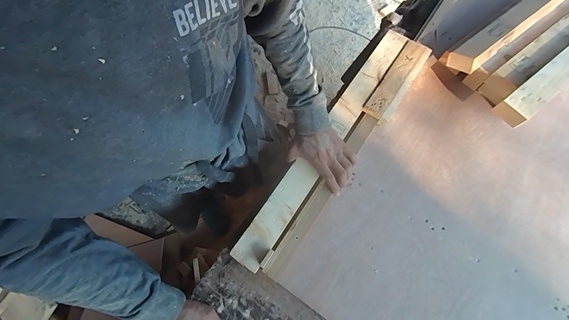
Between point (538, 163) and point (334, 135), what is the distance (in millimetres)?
493

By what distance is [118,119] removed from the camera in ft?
0.73

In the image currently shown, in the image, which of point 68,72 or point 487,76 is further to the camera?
point 487,76

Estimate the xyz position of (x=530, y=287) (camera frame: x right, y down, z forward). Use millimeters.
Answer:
(492, 254, 504)

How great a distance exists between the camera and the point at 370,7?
6.841ft

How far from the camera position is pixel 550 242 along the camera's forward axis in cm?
53.1

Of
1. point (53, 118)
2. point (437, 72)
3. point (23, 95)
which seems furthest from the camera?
point (437, 72)

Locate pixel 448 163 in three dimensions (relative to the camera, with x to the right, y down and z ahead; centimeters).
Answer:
(38.4, 0.9, 59.2)

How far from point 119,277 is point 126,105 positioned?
0.30 m

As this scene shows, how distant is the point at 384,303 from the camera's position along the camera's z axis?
48.5 centimetres

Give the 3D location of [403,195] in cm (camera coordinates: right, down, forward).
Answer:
(26.6, 7.9, 56.4)

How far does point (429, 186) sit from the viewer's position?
0.57 m

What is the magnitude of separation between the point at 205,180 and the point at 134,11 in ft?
1.09

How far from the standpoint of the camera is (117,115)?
0.22m

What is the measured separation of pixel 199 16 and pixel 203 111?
0.484ft

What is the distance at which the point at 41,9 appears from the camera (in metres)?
0.14

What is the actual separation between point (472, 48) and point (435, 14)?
20.2 centimetres

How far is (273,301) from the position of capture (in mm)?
486

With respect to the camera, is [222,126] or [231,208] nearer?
[222,126]

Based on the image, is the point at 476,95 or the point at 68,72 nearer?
the point at 68,72

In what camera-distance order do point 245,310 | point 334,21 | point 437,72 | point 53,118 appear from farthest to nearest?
1. point 334,21
2. point 437,72
3. point 245,310
4. point 53,118

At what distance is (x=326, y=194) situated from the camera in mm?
532

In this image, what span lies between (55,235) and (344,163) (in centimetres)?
47.5
